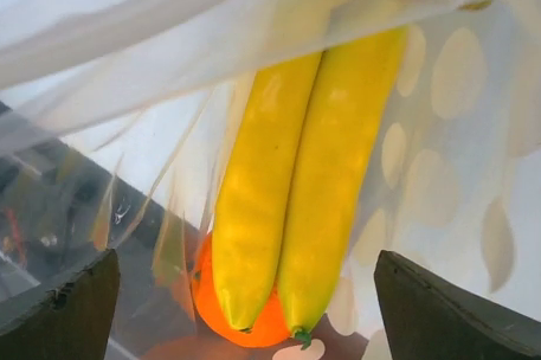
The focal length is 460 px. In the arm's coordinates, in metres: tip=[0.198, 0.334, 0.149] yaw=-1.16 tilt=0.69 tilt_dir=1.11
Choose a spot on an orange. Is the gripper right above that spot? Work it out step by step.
Orange: at (270, 330)
Going straight down, the gripper lands at: (327, 189)
Offset right in the image ≈ -0.030 m
Offset up in the image ≈ -0.092 m
Image right, in the arm's axes = (cos(yaw), sin(yaw)) = (cos(-1.16), sin(-1.16)) = (0.399, -0.917)
Image up, in the arm's axes = (-sin(yaw), cos(yaw)) = (0.917, 0.399)
Move = offset right × image right + offset up × image up = -0.030 × (0.399, -0.917) + (-0.092) × (0.917, 0.399) = (-0.096, -0.009) m
Goal = tip + move = (0.198, 0.334) + (-0.096, -0.009) = (0.102, 0.325) m
Distance to move = √((-0.096)² + (-0.009)²) = 0.096 m
Lined up (within 0.02 m)? 0.096 ≥ 0.02, so no
